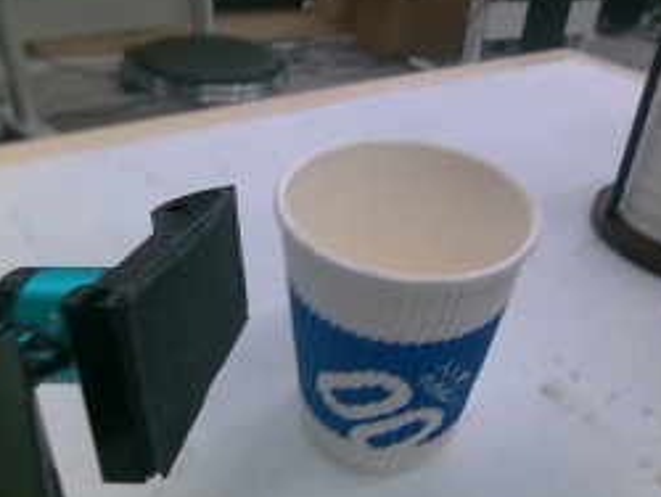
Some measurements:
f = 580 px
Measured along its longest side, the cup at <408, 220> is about one hundred four millimetres.
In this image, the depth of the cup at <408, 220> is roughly one hundred ninety-nine millimetres.
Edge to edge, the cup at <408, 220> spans sixty-two millimetres.
